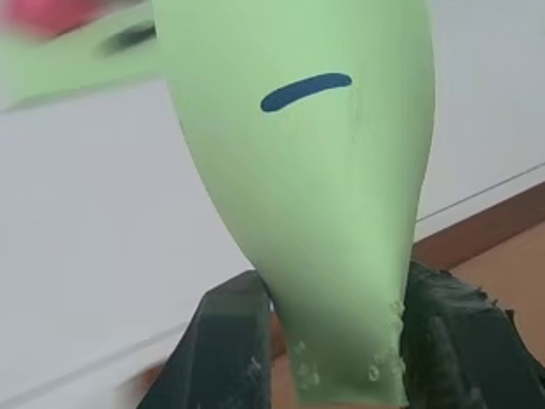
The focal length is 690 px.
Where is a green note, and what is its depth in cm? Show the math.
Pixel: (293, 20)
Edge pixels: (204, 182), (428, 140)
Size in pixels = sqrt((428 - 204)**2 + (182 - 140)**2) = 228 px
Actual size ~ 3.1 cm
Depth = focal length * actual size / size in pixels = 690 * 3.1 / 228 = 9.4 cm
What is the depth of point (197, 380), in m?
0.07
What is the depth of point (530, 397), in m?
0.07
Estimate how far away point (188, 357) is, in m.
0.07
